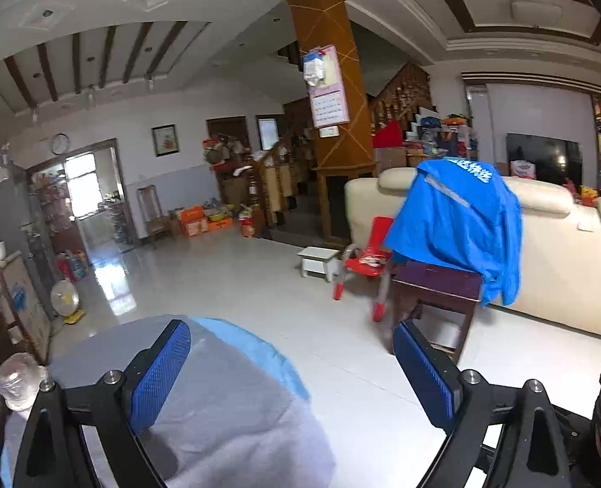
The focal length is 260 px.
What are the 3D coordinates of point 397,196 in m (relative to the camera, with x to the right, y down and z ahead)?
(0.629, -0.309, 1.597)

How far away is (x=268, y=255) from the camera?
2847mm

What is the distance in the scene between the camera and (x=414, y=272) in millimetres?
1138

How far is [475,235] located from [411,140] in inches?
112.50

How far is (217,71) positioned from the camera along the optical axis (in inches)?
156.62

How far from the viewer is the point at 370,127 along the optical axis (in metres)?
2.156

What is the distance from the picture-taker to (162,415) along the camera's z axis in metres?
0.404

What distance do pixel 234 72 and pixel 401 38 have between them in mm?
3269

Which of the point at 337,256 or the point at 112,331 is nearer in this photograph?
the point at 112,331

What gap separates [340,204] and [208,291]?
1.409 meters

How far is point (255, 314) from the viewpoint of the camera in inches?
71.14

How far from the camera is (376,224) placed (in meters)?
1.761

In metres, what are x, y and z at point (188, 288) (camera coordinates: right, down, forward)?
(-1.072, 0.421, 2.321)

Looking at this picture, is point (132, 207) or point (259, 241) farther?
point (132, 207)

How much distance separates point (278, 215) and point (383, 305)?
2256mm

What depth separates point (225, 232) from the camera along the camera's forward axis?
4.023m

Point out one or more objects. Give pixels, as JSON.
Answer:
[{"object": "cream sofa", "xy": [565, 256]}]

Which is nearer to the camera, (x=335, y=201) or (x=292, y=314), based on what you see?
(x=292, y=314)
